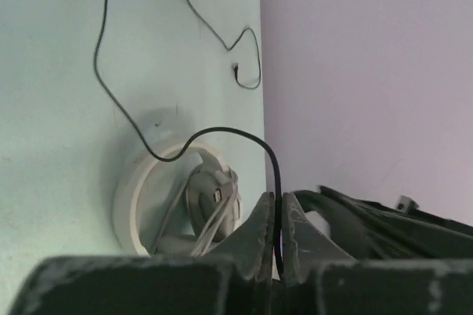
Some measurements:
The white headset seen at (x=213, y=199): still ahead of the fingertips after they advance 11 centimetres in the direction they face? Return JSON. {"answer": true}
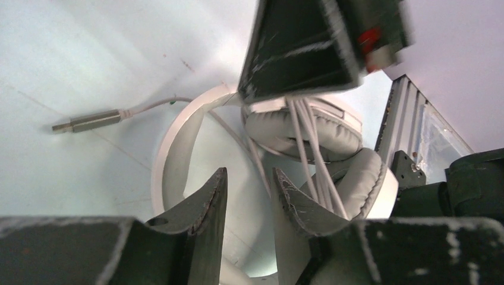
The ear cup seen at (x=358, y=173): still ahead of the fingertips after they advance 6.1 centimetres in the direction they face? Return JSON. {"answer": false}
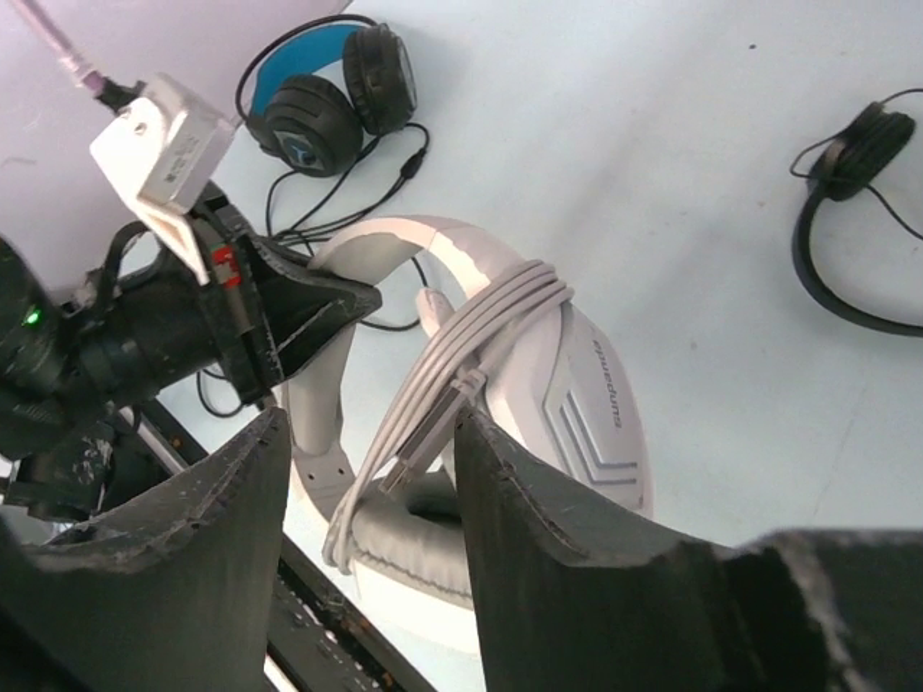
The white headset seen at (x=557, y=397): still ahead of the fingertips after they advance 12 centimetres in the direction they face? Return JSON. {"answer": false}
